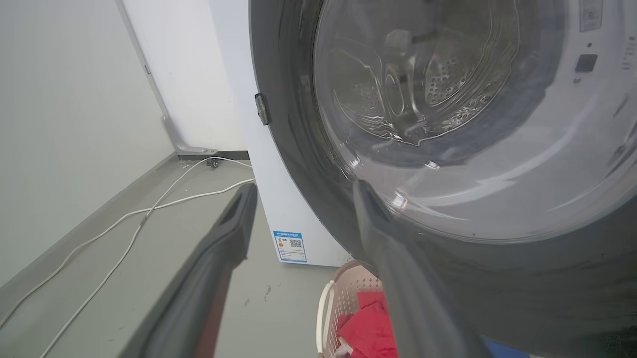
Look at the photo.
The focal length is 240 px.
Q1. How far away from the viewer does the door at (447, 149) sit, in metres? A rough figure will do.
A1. about 0.41 metres

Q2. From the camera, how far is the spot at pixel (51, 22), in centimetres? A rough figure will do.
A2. about 67 centimetres

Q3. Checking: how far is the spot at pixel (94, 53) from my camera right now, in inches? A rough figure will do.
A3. about 32 inches

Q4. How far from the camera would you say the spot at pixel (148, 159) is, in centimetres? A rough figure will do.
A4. about 105 centimetres

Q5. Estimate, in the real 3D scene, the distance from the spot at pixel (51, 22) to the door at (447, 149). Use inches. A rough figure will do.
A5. about 45 inches

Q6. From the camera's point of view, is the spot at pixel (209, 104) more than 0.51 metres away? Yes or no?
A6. yes

